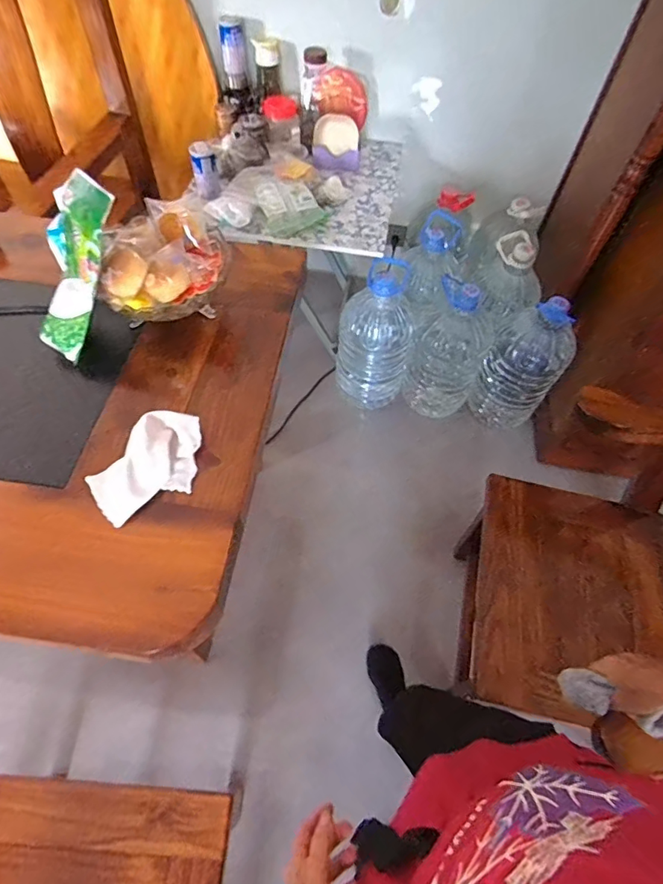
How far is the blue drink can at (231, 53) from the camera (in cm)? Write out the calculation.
Endpoints: (229, 16), (238, 91)
Actual size ≈ 21.8 cm
Apparent size = sqrt((238 - 229)^2 + (91 - 16)^2) = 76 px
Focal length ≈ 470 px
Distance = focal length * actual size / apparent size = 470 * 21.8 / 76 = 134.8 cm
